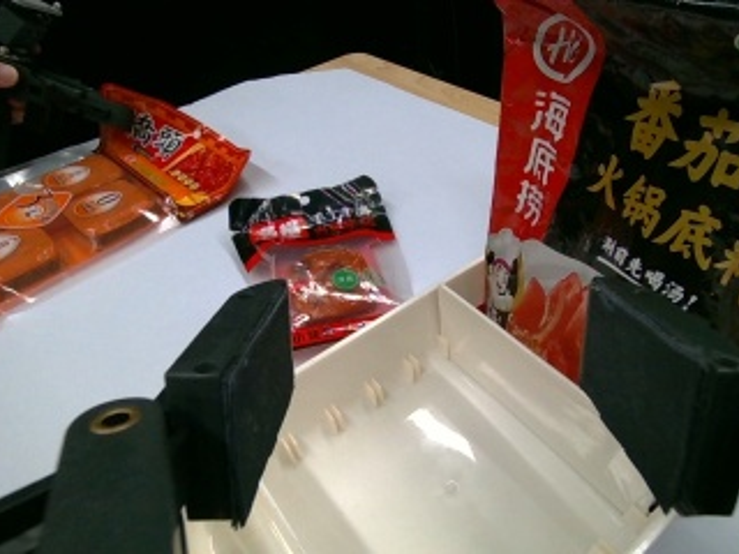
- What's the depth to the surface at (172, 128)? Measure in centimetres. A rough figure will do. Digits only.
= 49
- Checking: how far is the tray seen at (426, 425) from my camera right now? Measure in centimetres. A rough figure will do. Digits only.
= 26
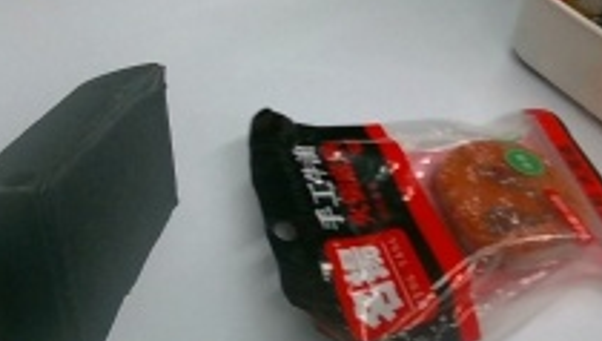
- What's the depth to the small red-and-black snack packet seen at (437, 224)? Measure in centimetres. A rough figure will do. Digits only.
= 23
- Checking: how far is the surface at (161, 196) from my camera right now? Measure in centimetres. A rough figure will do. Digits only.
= 10
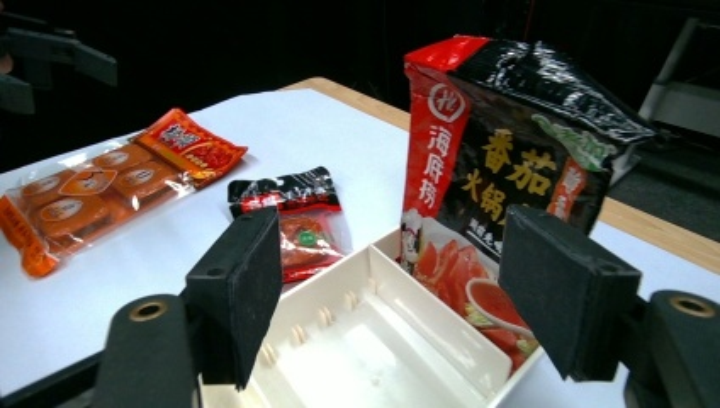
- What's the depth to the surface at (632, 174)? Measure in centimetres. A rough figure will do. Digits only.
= 156
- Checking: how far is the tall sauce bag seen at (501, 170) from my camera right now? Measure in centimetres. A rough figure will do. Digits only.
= 20
